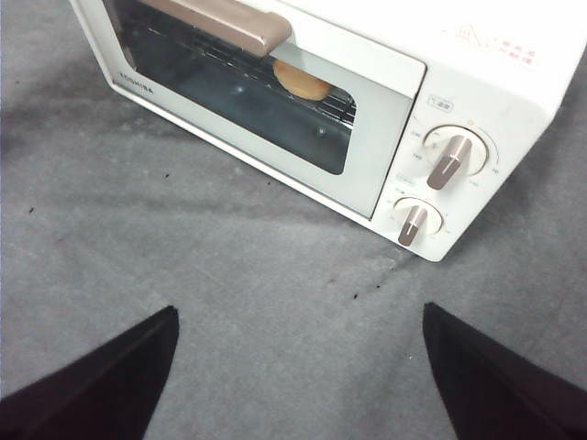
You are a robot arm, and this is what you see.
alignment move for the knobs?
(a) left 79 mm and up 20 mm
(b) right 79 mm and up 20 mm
b

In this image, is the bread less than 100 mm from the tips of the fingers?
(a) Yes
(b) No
b

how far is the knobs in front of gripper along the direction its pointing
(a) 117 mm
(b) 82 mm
a

